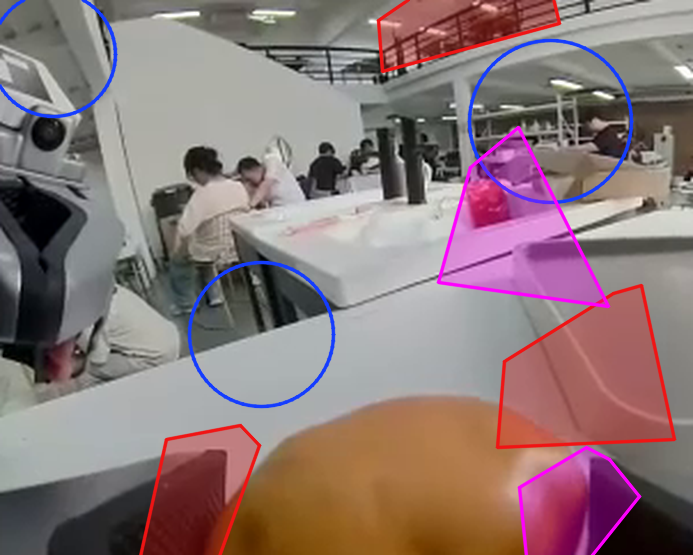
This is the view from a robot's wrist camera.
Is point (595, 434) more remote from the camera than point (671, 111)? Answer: No
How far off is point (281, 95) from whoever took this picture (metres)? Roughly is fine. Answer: I'd estimate 5.0 metres.
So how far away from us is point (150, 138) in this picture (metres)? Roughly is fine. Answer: The depth is 4.0 metres.
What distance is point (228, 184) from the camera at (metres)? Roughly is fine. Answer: 2.1 metres.
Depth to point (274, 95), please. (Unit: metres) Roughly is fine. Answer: Point (274, 95) sits about 5.0 metres away.
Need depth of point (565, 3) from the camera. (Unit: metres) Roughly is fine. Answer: Looks like 3.7 metres.
